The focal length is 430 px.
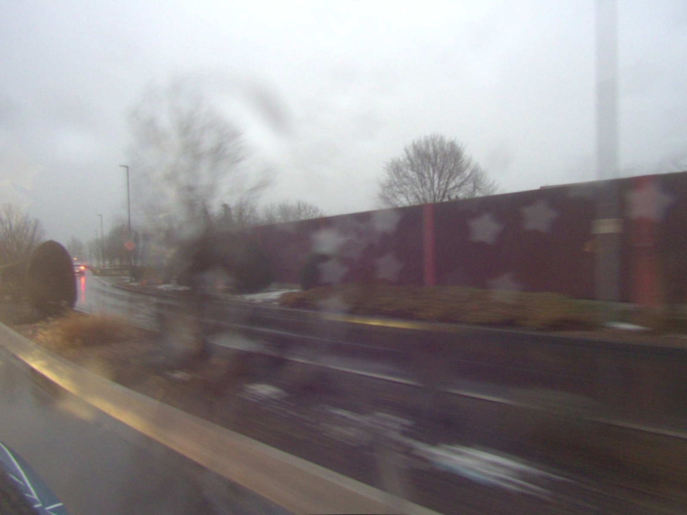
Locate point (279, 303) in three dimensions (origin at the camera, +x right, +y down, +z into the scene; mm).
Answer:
(-2067, 1433, 13905)

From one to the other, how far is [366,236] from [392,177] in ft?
111

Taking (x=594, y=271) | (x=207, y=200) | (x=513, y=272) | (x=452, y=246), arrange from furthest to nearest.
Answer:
(x=452, y=246) > (x=513, y=272) > (x=594, y=271) > (x=207, y=200)

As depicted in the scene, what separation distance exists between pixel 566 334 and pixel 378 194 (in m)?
37.2

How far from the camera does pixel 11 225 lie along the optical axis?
17.0 metres

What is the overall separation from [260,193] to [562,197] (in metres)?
7.73

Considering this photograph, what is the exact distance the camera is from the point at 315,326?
1251cm

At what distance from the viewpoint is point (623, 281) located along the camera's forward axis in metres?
9.13

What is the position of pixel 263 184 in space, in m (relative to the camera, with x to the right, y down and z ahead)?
(-1.07, -0.95, 5.77)

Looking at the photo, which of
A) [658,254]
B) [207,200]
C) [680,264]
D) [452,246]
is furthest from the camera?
[452,246]

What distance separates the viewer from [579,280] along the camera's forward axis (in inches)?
389

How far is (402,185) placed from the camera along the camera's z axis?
46.0 m

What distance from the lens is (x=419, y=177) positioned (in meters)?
42.3

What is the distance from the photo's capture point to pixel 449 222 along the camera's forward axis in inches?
506

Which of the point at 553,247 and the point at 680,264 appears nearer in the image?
the point at 680,264

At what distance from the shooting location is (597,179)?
9510 mm

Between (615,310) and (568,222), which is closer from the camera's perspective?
(615,310)

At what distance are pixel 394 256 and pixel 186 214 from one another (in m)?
9.68

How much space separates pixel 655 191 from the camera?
8.67 meters

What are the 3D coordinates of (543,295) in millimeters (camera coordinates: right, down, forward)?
(4195, 769, 8849)

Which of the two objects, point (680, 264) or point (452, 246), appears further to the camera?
point (452, 246)

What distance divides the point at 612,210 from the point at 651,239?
1.93 meters

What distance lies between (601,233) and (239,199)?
26.5 feet
